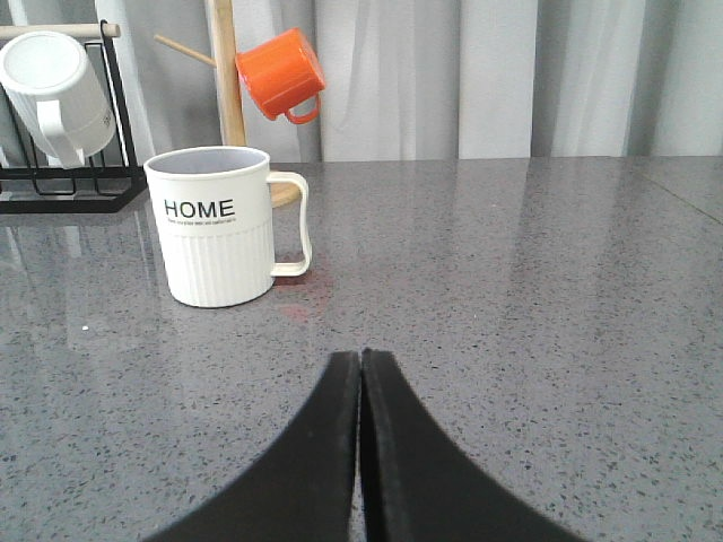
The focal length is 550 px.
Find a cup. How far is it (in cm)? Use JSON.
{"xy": [218, 225], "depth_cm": 36.2}
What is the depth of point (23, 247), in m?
0.491
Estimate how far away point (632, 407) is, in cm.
28.7
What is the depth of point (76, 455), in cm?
26.3
